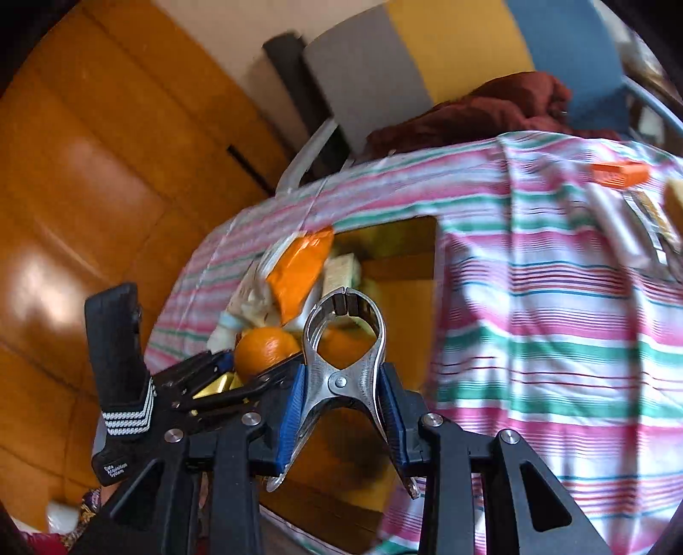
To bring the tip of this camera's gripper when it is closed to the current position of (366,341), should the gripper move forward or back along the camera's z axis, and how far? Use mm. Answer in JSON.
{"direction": "forward", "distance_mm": 122}

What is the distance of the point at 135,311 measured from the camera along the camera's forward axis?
10.5 centimetres

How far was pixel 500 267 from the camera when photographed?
0.209 meters

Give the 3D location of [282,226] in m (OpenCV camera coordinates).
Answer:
(-0.110, -0.140, 0.482)

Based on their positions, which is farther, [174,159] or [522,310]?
[174,159]

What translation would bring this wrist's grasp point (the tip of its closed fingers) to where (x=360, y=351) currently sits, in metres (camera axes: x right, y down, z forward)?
(0.018, 0.014, 0.120)

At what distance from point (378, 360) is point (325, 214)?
0.345 metres

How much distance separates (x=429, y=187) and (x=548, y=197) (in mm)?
160

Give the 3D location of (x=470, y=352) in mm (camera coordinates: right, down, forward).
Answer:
(99, 40, 180)

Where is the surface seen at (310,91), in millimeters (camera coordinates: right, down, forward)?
(-118, -830, 800)

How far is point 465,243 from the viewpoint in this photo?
23.6 cm

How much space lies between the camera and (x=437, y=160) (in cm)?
33.8

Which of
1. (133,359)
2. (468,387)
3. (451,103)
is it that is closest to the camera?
(133,359)

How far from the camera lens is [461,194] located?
0.279 meters

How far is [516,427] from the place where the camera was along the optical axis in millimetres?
138

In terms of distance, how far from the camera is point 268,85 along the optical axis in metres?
0.955

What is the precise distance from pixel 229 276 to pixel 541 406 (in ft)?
1.749

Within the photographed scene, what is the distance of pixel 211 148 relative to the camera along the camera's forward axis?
907 mm

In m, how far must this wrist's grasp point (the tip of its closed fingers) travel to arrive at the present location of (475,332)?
0.116

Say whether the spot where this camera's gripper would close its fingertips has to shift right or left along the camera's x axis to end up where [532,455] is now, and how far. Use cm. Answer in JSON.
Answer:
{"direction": "right", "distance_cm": 5.6}

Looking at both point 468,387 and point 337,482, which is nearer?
point 468,387

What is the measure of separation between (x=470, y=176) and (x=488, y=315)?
206 mm

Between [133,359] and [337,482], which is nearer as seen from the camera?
[133,359]

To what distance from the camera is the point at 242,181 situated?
106.1 centimetres

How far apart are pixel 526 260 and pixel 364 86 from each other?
0.846 meters

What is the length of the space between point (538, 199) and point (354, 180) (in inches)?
12.03

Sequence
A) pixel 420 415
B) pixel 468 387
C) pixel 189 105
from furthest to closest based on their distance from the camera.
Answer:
pixel 189 105 > pixel 468 387 > pixel 420 415
